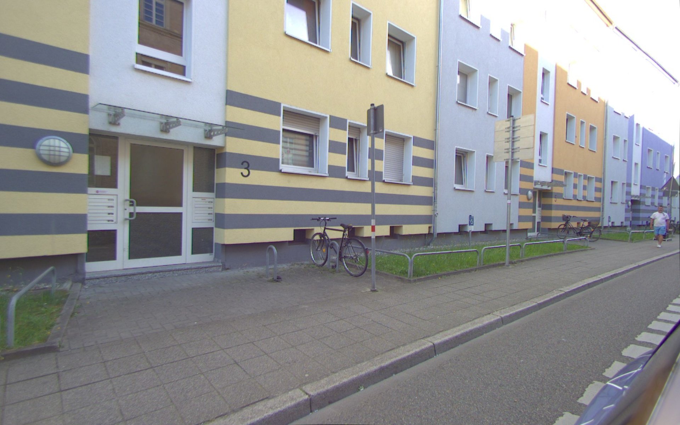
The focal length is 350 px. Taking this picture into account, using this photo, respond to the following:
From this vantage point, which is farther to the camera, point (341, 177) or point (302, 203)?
point (341, 177)

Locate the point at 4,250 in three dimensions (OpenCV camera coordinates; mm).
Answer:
(-4290, 528, 4561)

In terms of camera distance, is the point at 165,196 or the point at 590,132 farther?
the point at 590,132

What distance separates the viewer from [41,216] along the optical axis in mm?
4793

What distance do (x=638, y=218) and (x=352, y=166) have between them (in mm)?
26841

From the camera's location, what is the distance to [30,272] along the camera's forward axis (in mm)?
4864

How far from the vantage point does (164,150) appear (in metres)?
7.51

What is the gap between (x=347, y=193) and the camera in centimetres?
848

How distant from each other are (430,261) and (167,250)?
17.3 feet

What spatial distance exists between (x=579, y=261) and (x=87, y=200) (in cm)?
1114

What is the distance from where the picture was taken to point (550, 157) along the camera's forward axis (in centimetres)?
1624

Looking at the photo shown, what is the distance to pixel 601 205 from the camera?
20.7 metres

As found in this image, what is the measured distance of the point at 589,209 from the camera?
764 inches

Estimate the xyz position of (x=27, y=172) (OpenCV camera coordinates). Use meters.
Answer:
(-4.10, -0.46, 4.68)

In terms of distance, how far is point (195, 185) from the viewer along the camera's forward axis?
21.6 ft

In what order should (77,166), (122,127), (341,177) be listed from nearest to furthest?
1. (77,166)
2. (122,127)
3. (341,177)

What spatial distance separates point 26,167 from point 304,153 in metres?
5.01

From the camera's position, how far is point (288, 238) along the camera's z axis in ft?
24.5

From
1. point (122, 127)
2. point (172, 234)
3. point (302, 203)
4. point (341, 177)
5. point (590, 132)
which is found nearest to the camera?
point (122, 127)

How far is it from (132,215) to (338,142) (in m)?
4.50

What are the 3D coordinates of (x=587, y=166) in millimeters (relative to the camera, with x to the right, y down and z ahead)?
(13607, -2165, 19026)

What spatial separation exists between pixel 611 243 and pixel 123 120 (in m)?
17.3
